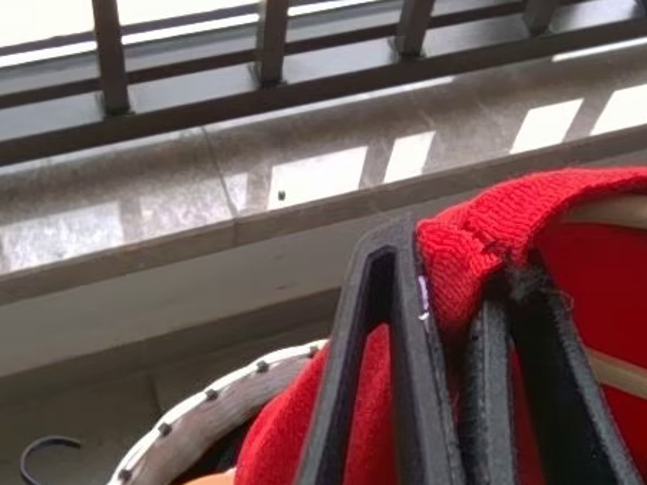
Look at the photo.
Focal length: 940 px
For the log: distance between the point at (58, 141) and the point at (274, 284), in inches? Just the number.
10.6
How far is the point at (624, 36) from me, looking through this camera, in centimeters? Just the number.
90.0
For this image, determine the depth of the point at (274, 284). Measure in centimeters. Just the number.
91.9
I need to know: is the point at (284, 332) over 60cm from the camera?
Yep.
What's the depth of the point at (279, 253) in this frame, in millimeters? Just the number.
858
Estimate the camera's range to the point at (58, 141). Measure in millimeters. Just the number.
737
